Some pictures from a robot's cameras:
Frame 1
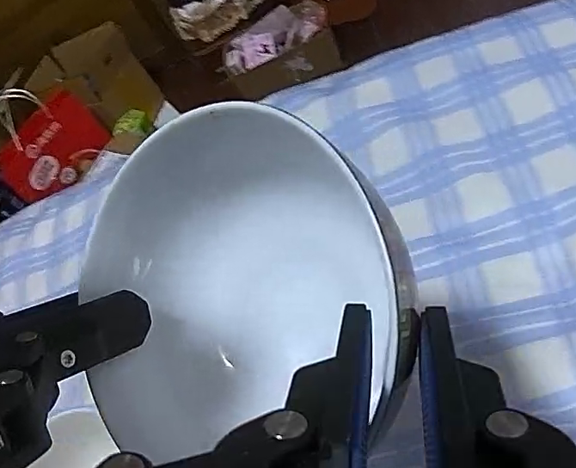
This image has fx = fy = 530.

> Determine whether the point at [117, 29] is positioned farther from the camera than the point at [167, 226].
Yes.
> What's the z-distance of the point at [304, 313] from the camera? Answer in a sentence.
The point at [304, 313] sits about 17.7 cm away.
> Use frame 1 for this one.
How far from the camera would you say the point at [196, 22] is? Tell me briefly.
117.2 cm or so.
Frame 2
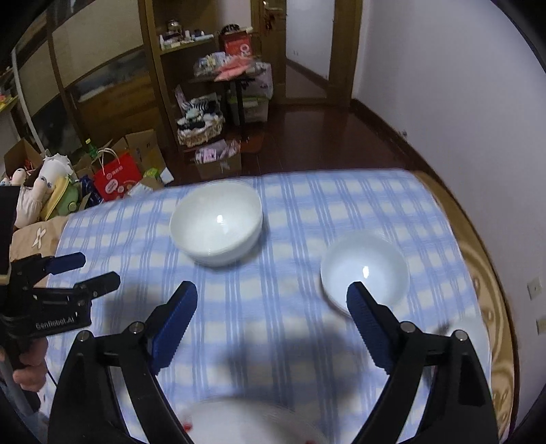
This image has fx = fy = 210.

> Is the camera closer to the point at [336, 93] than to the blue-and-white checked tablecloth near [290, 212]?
No.
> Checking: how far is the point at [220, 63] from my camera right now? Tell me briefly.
Somewhere near 82.0 cm.
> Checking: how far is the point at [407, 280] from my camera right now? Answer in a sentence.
I'd say 20.6 cm.
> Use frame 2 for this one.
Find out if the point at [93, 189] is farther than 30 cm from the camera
Yes.
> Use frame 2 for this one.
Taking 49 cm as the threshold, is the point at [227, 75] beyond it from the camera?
Yes.
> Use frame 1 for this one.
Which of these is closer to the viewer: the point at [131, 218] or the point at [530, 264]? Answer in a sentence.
The nearer one is the point at [131, 218].
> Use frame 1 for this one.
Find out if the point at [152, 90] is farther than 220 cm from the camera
No.
